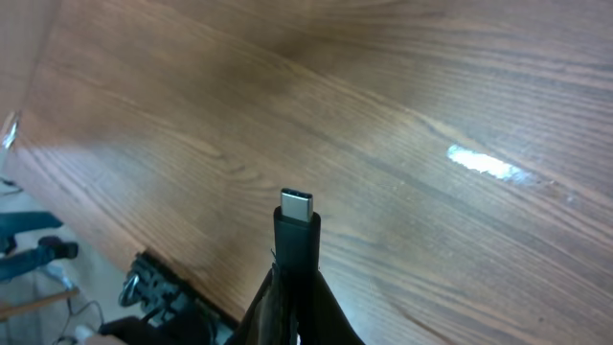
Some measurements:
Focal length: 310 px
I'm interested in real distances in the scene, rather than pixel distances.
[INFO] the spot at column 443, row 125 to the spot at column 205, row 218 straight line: 35.4 centimetres.
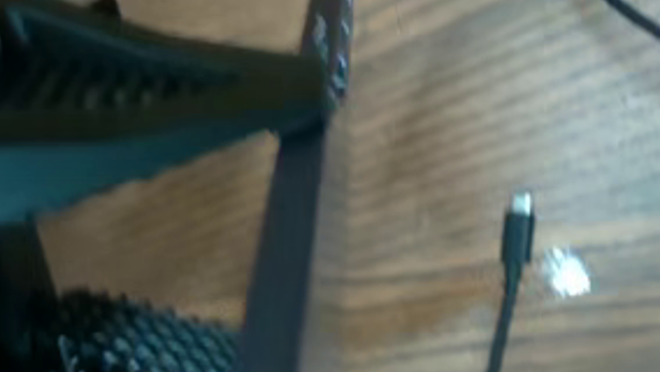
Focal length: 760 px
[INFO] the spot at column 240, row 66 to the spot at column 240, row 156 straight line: 21.6 centimetres.
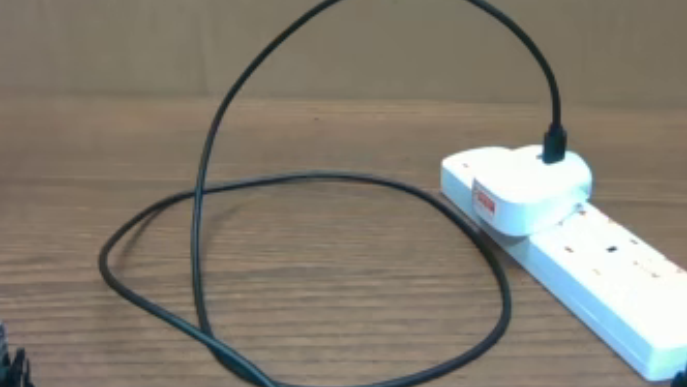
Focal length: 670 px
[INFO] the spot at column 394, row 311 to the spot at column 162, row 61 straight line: 37.0 centimetres.
